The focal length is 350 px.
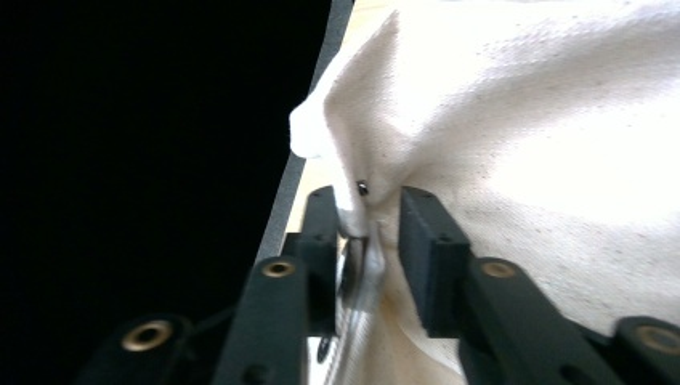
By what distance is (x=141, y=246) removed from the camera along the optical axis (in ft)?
3.318

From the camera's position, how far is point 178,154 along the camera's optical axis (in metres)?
1.030

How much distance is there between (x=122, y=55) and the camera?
0.868 meters

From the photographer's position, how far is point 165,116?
0.979 m

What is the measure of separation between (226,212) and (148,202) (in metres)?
0.253

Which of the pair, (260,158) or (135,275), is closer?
(135,275)

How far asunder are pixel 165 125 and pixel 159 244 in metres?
0.356

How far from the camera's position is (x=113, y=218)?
94.2cm

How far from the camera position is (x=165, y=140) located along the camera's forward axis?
3.259 ft

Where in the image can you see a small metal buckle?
(369,273)

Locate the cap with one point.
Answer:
(562, 145)

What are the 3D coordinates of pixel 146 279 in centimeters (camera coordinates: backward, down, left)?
(-104.4, 26.4, 58.0)

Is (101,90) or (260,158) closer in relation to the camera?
(101,90)

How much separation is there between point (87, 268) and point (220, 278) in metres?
0.403

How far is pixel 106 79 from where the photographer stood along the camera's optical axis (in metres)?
0.858

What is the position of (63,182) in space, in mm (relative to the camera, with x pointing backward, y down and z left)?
(-844, -25, 673)

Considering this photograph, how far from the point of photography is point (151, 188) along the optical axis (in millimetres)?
994

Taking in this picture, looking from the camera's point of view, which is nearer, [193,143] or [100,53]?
[100,53]

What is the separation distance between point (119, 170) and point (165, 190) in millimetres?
135
